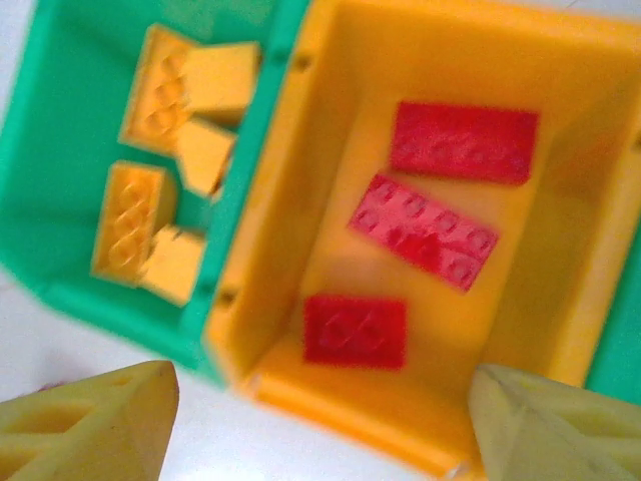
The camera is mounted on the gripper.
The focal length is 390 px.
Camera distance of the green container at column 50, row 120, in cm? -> approximately 17.8cm
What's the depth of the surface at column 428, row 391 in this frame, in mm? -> approximately 196mm
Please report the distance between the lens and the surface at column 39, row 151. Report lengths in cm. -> approximately 17.9cm
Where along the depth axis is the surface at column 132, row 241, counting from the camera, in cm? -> approximately 21.5cm
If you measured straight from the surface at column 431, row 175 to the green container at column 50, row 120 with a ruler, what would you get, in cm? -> approximately 18.1cm
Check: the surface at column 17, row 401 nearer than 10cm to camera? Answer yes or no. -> yes
